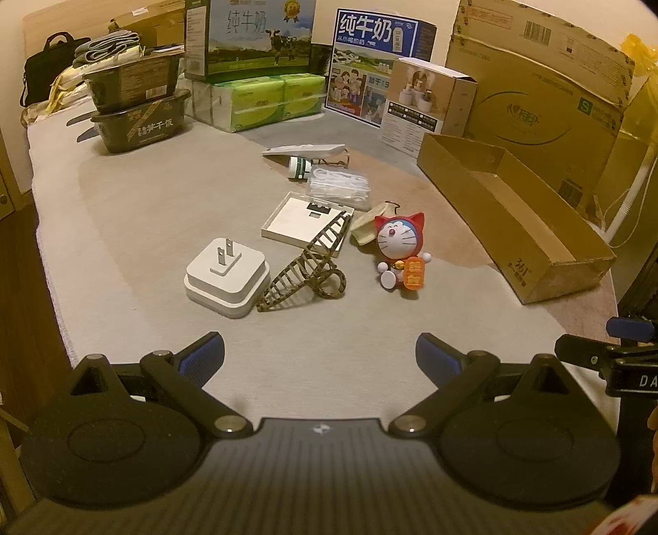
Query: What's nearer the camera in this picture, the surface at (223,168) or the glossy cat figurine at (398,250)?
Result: the glossy cat figurine at (398,250)
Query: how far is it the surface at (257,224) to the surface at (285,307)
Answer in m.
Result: 0.123 m
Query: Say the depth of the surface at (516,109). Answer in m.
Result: 0.470 m
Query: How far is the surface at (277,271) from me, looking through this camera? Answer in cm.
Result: 29.6 cm
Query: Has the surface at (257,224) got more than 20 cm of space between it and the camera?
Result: yes
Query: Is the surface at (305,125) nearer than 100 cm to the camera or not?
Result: yes
